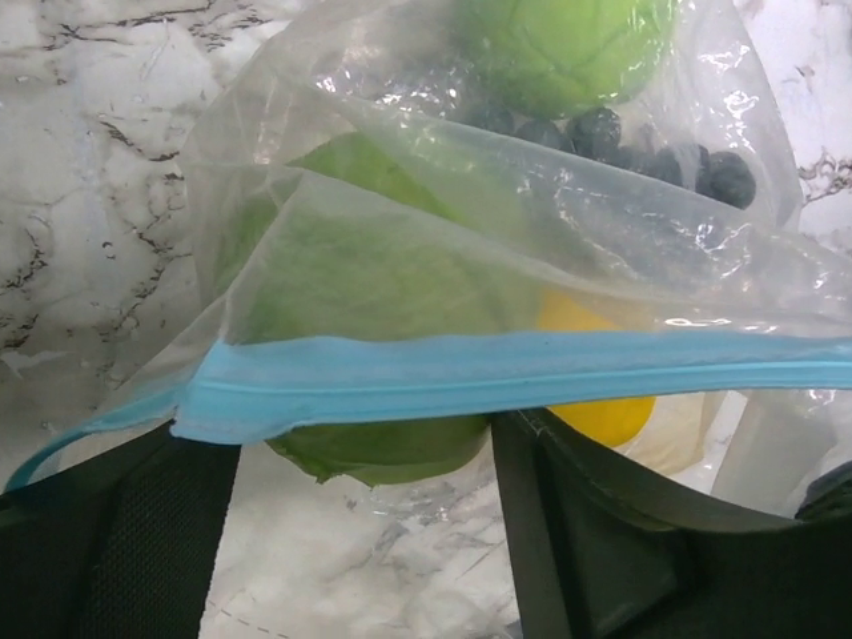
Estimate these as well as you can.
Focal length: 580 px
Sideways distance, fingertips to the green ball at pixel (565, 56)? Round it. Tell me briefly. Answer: Looks like 0.07 m to the right.
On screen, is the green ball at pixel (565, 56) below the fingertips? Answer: No.
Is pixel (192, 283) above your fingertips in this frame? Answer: Yes.
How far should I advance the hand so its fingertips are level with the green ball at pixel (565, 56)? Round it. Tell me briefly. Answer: Still 0.12 m.
